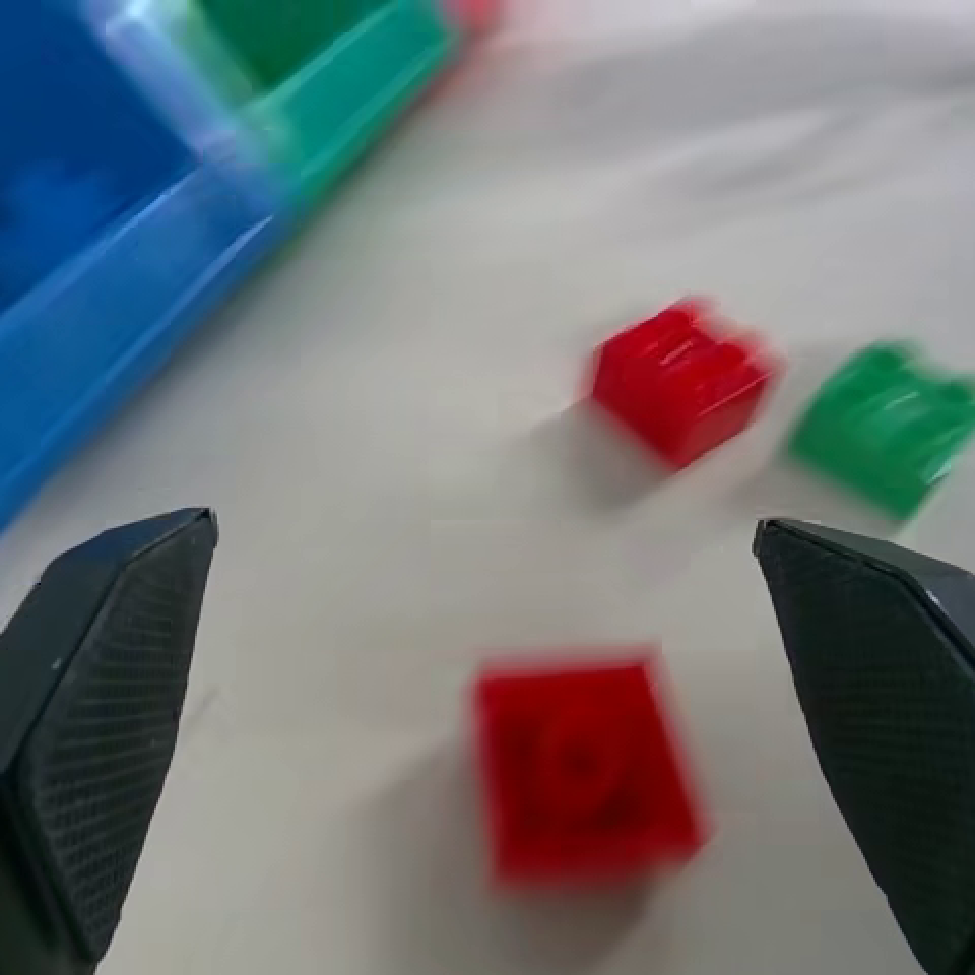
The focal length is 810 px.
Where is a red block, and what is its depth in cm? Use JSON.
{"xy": [581, 762], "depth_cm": 12.5}
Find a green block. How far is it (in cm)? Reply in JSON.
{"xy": [888, 425], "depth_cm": 17.8}
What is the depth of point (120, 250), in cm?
17.4
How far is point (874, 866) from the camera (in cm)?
7.7
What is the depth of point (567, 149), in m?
0.285
